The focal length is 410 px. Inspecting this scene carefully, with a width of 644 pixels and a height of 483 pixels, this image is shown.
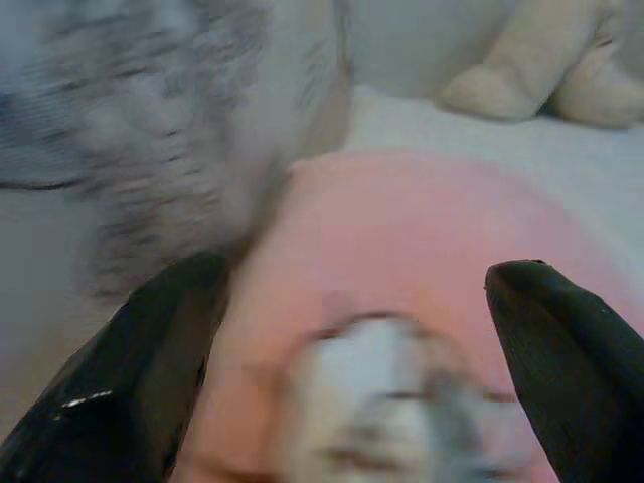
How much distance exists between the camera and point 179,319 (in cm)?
7.2

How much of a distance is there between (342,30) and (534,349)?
3.184 ft

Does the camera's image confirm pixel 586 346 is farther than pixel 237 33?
No

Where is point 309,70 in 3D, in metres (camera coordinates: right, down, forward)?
(-0.019, -0.203, 0.483)

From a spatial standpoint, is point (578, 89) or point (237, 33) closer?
point (237, 33)

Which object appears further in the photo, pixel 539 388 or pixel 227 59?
pixel 227 59

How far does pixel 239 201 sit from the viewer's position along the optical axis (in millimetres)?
254

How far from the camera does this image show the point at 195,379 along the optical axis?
84mm

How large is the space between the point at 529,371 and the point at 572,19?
1117 mm

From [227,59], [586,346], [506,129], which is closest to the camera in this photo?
[586,346]

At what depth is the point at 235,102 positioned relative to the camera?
0.802ft

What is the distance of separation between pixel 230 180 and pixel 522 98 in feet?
3.089

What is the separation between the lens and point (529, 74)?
3.138 feet

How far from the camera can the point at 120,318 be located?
70 millimetres

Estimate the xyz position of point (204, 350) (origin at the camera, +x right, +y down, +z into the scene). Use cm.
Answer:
(-2.6, 2.3, 9.0)

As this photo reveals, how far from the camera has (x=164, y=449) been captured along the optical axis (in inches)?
2.73

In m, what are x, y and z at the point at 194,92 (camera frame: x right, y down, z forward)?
(-0.062, -0.072, 0.195)

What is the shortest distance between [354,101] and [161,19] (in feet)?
2.728

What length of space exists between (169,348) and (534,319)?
0.068 m

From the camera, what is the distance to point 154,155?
174 mm

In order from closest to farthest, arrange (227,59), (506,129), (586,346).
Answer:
(586,346) → (227,59) → (506,129)

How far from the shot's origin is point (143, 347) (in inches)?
2.50

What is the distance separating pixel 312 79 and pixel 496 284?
462 mm
